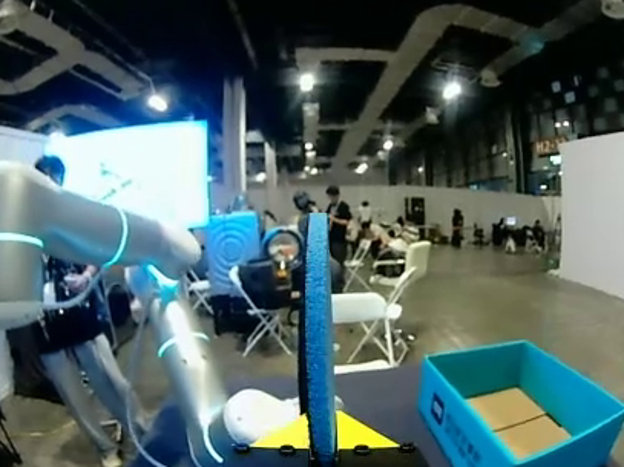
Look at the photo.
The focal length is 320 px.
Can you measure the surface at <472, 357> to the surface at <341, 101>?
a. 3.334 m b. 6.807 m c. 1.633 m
b
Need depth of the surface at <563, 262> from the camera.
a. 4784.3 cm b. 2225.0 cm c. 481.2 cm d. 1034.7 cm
c
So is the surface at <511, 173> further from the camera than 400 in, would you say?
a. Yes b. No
b
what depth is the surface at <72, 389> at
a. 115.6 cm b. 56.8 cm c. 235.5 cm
a
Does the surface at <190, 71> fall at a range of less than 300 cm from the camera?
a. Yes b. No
b
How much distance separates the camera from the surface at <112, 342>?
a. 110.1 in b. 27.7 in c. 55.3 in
a
